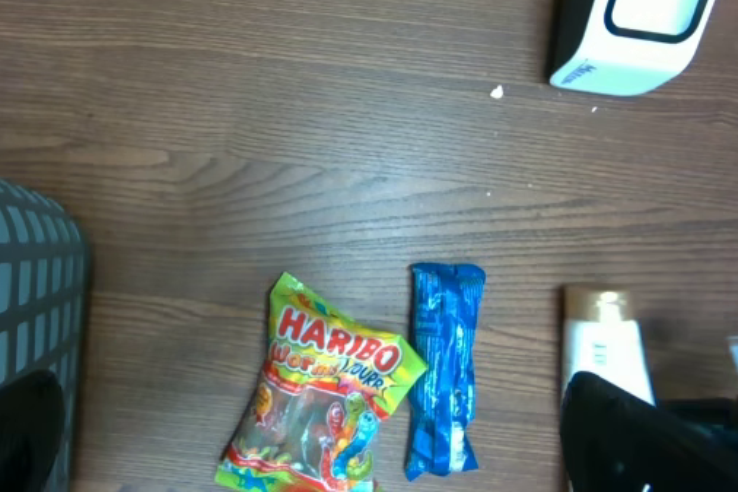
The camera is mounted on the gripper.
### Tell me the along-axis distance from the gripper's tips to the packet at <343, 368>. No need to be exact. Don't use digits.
Nine inches

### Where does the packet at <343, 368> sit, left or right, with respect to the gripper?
Right

